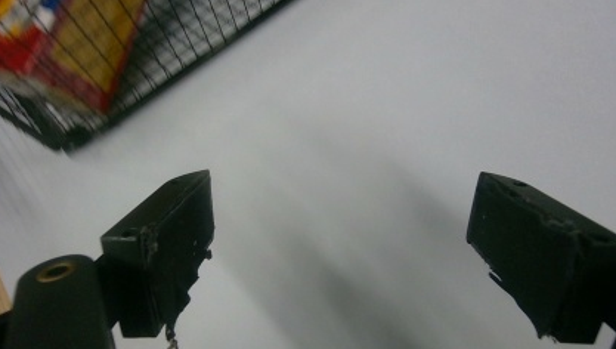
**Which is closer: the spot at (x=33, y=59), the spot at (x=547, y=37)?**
The spot at (x=33, y=59).

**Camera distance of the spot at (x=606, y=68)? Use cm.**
21.1 centimeters.

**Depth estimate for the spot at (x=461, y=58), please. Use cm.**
22.5 centimeters.

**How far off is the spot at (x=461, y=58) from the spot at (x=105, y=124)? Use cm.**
25.1 centimeters.

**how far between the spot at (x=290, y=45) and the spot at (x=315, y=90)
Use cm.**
5.1 centimeters.

